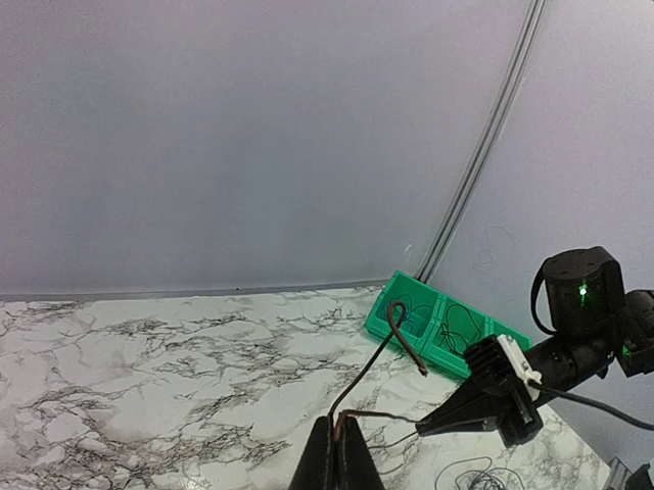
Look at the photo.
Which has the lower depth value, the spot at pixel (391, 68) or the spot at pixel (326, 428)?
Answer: The spot at pixel (326, 428)
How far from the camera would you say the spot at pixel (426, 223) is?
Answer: Approx. 87.6 cm
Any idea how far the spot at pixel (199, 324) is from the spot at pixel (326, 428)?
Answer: Approx. 51.3 cm
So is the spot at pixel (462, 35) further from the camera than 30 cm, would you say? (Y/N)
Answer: Y
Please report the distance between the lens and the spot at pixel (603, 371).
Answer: Approx. 25.7 cm
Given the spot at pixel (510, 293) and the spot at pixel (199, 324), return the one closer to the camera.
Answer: The spot at pixel (199, 324)
